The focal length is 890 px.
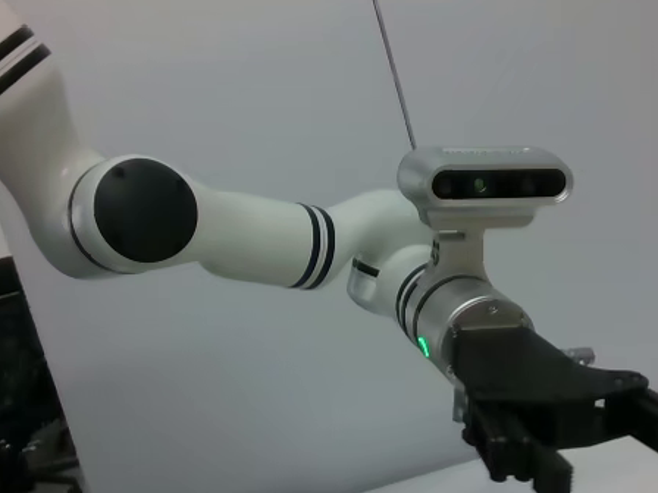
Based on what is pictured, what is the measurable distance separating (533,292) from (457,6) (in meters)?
0.286

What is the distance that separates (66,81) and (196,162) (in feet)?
0.449

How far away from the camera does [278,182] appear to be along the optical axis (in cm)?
86.4

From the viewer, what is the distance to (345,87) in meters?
0.857

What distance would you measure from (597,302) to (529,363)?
443mm

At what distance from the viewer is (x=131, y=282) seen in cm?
87.2

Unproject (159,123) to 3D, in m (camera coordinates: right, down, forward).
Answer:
(-0.160, -0.116, 0.858)

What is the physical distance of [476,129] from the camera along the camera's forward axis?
0.861m

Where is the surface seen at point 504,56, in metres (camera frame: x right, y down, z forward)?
(0.168, -0.182, 0.855)

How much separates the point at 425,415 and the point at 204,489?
9.17 inches

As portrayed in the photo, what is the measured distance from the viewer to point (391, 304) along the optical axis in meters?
0.587

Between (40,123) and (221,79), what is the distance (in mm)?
395

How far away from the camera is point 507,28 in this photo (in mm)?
853

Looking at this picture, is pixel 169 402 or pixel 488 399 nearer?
pixel 488 399

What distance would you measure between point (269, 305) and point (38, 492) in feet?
8.808

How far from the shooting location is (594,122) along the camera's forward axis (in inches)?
33.86

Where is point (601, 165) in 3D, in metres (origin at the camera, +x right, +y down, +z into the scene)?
(0.266, -0.080, 0.864)

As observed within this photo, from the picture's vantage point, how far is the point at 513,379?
0.447 m

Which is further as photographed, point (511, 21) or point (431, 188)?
point (511, 21)

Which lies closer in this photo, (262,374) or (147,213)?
(147,213)

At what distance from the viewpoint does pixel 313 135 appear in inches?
33.87
